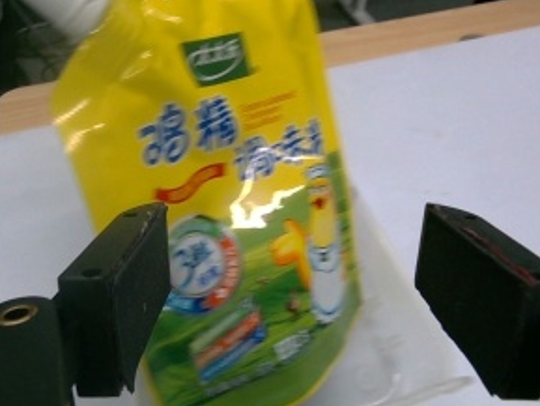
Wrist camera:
1. Which would the camera see as farther away: the point at (28, 45) or the point at (512, 204)?
point at (28, 45)
2. I need to know which of the point at (47, 204) and the point at (529, 98) is farther from the camera.
point at (529, 98)
3. What's the distance from my viewpoint to the point at (320, 354) in m? Number only.
0.190
4. So how far is the point at (47, 204) from the point at (38, 73) in m? Number only.
1.501
5. Can you see whether the point at (150, 98) or the point at (38, 73) is farther from the camera?
point at (38, 73)
6. Now find how far the point at (320, 354) is from the point at (512, 204). (Unit: m) Number only.
0.224
